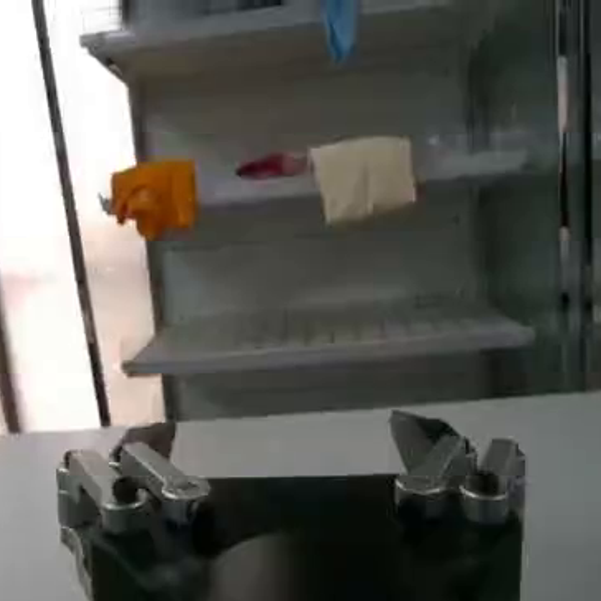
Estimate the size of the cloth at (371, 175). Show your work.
Real size ≈ 19.2 cm
Edges: (319, 187), (411, 166)
Apparent size = √((411 - 319)² + (187 - 166)²) = 94 px
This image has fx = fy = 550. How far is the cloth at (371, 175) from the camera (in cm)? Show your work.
Depth = focal length · real size / apparent size = 550 · 19.2 / 94 = 112.3 cm
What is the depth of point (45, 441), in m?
0.669
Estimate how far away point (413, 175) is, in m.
1.130
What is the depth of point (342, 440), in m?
0.580
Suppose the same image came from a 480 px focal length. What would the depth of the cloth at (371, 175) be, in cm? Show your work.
Depth = focal length · real size / apparent size = 480 · 19.2 / 94 = 98.0 cm
